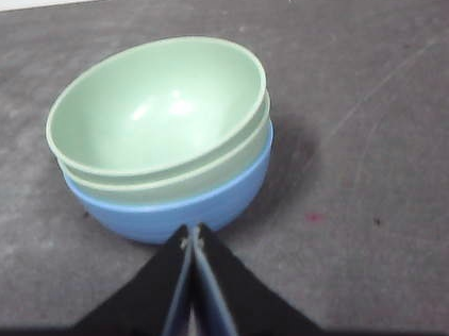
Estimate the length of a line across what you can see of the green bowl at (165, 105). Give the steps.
Physical size ≈ 12.9 cm
Opposite edges: (49, 146), (264, 74)
Apparent size = sqrt((264 - 49)^2 + (146 - 74)^2) = 227 px
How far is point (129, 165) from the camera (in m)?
0.353
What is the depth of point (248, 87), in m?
0.303
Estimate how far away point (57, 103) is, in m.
0.306
